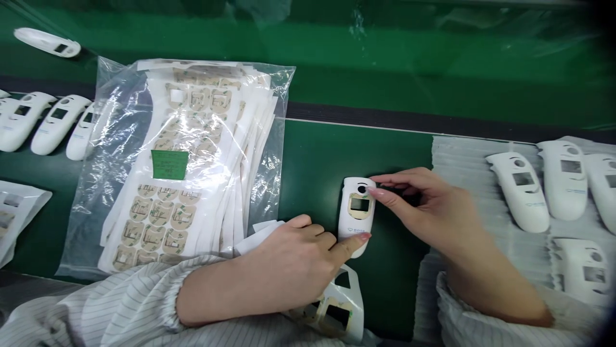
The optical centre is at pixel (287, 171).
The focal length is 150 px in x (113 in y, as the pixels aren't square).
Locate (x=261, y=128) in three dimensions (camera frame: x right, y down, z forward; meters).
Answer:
(-0.038, -0.083, 0.218)

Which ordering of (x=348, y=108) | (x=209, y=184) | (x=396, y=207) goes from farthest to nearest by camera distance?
(x=348, y=108)
(x=209, y=184)
(x=396, y=207)

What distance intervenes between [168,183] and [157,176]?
2.0 cm

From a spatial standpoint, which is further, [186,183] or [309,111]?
[309,111]

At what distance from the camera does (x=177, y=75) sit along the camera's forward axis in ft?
0.666

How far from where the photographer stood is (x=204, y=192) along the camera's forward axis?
0.193 metres

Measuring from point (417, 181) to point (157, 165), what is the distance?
12.59 inches

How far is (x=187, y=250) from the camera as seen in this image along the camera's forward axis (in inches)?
7.34

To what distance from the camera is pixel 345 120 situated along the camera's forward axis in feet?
0.723

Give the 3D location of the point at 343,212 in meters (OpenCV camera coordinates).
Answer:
(0.074, 0.071, 0.198)

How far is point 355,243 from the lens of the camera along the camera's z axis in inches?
6.67

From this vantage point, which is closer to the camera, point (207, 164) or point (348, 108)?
point (207, 164)

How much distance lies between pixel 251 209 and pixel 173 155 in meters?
0.141

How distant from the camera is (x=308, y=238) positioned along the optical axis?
0.482 feet

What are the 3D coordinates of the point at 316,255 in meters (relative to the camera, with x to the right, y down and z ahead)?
(0.025, 0.098, 0.132)

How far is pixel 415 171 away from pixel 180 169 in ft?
0.966

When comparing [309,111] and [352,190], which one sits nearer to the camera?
[352,190]

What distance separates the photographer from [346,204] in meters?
0.198

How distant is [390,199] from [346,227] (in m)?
0.070

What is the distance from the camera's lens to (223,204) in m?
0.198

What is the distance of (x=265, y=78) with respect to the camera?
210 mm

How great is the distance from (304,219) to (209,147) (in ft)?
0.568

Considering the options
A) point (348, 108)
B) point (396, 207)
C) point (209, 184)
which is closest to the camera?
point (396, 207)
